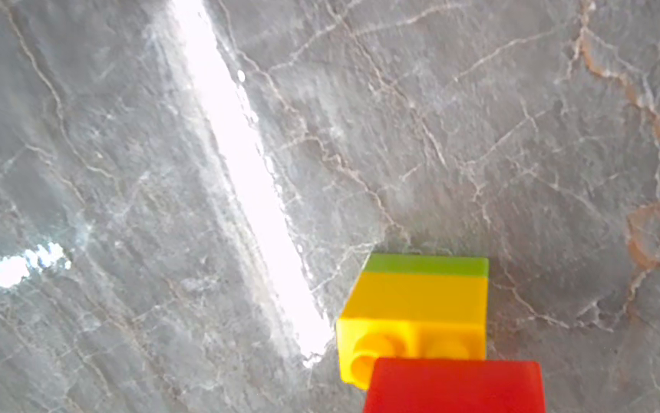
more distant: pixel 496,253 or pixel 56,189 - pixel 56,189
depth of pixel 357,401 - 6 inches
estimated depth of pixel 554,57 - 4 inches
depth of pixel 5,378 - 7 inches
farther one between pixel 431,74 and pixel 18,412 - pixel 18,412
